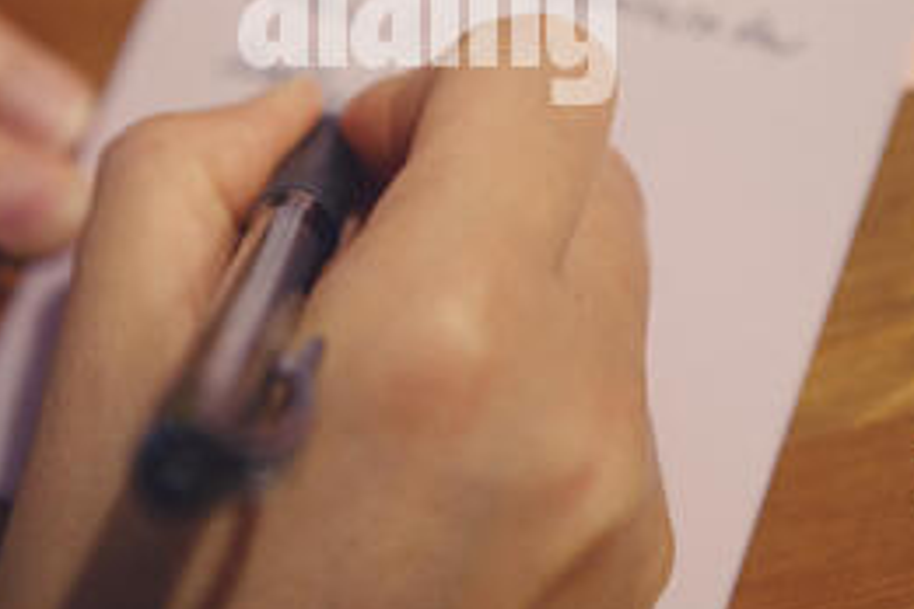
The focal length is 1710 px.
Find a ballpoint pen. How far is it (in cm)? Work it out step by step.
Location: (253, 341)
Edges: (183, 512), (337, 124)
Span in pixels = sqrt((337 - 183)**2 + (512 - 124)**2) = 417 px
Actual span ~ 8.0 cm
Distance from the camera = focal length * actual span / span in pixels = 1710 * 8.0 / 417 = 32.8 cm
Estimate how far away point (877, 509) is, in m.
0.394
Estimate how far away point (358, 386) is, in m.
0.333
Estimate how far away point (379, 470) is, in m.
0.329
